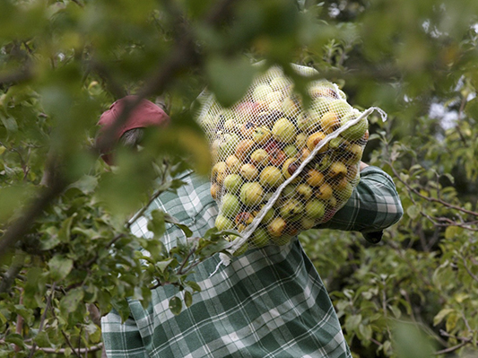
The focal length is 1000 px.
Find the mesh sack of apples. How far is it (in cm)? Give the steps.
Position in the image: (282, 157)
Edge pixels: (230, 250), (329, 82)
Size in the image = sqrt((329 - 230)^2 + (250 - 82)^2) = 195 px
Real size ≈ 50.2 cm
Distance from the camera = focal length * real size / size in the image = 1000 * 50.2 / 195 = 257.4 cm
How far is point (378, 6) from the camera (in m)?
1.581
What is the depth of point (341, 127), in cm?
252.2
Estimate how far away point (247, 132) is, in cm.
258.7
